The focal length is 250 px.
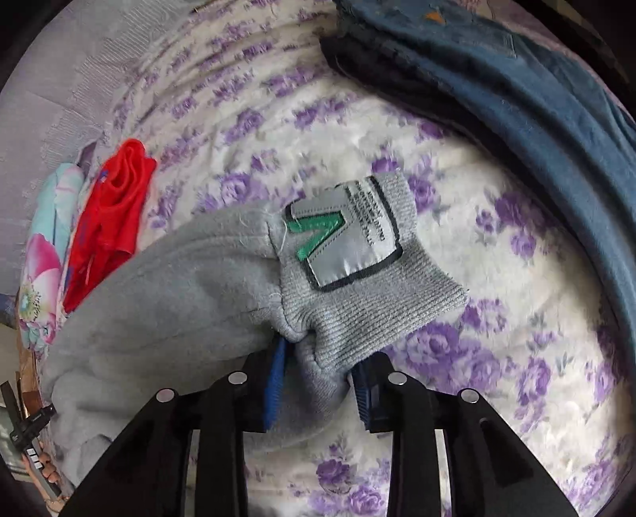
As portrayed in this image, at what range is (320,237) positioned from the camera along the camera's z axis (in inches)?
4.00

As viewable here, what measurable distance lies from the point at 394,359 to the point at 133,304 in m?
0.160

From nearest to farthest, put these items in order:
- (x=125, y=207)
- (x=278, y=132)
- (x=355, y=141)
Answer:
(x=355, y=141), (x=278, y=132), (x=125, y=207)

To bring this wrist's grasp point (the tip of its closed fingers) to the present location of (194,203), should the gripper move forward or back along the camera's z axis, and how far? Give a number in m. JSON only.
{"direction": "forward", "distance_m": 0.038}

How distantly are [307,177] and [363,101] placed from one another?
0.078m

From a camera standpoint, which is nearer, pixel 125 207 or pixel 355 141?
pixel 355 141

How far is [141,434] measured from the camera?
4.6 cm

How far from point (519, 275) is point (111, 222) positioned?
0.310 m

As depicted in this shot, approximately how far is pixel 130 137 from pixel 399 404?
497 millimetres

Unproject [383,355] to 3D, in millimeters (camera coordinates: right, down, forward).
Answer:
(25, 33, 90)

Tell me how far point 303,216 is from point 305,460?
0.115 meters

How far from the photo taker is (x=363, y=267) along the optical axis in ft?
0.323

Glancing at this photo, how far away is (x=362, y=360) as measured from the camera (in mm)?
88

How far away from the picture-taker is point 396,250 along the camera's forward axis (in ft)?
0.326

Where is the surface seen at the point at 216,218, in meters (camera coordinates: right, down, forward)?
(-0.052, -0.027, 0.115)

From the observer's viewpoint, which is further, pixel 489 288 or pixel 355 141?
pixel 355 141

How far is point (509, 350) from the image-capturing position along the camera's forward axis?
0.250 feet

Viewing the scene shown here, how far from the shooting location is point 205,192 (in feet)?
0.544

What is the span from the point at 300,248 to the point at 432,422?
0.270 ft

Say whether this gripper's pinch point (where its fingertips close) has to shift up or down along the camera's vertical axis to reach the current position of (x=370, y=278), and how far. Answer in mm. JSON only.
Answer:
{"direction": "up", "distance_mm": 34}

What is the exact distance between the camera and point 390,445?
3.25 inches

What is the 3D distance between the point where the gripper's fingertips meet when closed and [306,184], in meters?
0.087

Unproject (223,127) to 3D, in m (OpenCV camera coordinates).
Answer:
(-0.090, -0.137, 0.191)

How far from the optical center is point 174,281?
0.121 metres

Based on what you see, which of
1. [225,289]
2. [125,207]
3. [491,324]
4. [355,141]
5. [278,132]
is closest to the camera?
[491,324]

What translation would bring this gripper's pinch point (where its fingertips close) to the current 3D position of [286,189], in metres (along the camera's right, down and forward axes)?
(-0.020, -0.085, 0.009)

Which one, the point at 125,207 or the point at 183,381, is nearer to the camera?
the point at 183,381
